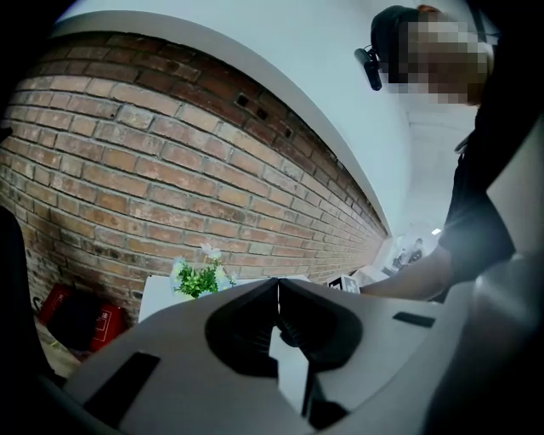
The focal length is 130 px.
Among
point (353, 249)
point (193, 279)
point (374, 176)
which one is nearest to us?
point (193, 279)

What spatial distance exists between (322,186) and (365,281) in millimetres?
1433

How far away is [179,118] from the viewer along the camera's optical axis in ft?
0.816

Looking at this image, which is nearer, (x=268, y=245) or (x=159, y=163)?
(x=159, y=163)

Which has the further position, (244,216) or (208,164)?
(244,216)

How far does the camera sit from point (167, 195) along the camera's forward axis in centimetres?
30.1

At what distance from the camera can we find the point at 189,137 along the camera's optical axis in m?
0.282

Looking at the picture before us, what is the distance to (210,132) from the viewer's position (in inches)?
12.07

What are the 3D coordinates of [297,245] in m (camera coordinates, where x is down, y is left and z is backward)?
(0.156, -0.122, -0.661)

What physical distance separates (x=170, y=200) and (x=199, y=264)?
24.9 centimetres

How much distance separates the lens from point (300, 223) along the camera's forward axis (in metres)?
0.618

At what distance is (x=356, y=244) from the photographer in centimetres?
118.7

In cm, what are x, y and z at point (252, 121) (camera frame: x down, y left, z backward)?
(-30.7, 6.8, -35.1)

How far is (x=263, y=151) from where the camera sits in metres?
0.407

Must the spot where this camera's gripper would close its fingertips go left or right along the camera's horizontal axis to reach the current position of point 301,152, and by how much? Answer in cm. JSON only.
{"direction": "right", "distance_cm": 10.3}

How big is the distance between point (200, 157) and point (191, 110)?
0.141 m

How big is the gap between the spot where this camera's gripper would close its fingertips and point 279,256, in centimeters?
52.4

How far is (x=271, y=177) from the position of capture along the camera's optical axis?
457 millimetres

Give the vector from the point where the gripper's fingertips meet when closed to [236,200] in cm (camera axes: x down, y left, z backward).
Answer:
(-10.9, 13.3, -30.8)

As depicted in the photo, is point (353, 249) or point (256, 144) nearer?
point (256, 144)

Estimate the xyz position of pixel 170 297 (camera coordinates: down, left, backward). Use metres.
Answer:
(0.264, 0.336, -0.306)

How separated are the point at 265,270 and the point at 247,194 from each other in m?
0.383

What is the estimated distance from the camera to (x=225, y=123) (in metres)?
0.317

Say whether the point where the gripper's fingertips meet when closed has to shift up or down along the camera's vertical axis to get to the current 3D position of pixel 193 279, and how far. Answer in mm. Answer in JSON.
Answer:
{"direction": "down", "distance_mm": 88}

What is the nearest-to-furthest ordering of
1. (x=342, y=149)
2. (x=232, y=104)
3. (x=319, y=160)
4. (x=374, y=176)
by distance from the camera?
(x=232, y=104) < (x=342, y=149) < (x=319, y=160) < (x=374, y=176)

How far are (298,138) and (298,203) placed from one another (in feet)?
0.910

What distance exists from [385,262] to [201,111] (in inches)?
135.57
